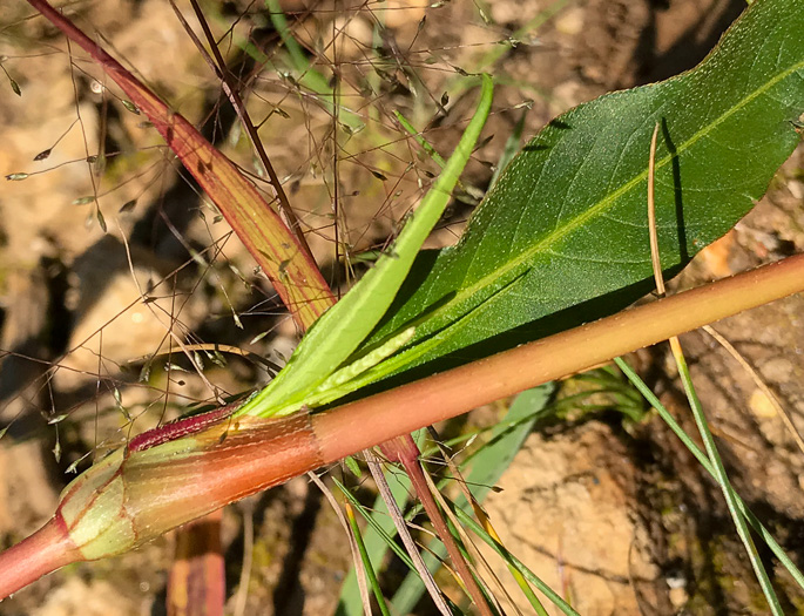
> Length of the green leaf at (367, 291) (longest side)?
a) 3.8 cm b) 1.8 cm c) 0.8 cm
a
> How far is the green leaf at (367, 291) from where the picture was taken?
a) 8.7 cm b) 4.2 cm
a
